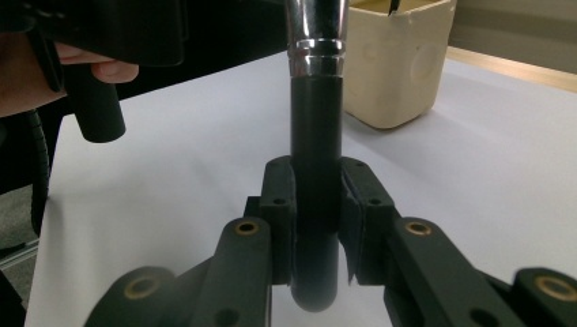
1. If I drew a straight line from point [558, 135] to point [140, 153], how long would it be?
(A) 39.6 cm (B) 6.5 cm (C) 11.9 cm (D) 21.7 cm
(A) 39.6 cm
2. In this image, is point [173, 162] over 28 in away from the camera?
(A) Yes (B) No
(B) No
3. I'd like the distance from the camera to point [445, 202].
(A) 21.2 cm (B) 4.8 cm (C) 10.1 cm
(A) 21.2 cm
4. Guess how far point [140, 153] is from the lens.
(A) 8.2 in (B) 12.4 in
(B) 12.4 in
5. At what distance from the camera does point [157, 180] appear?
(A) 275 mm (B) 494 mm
(A) 275 mm
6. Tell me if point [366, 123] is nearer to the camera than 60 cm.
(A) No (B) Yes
(B) Yes
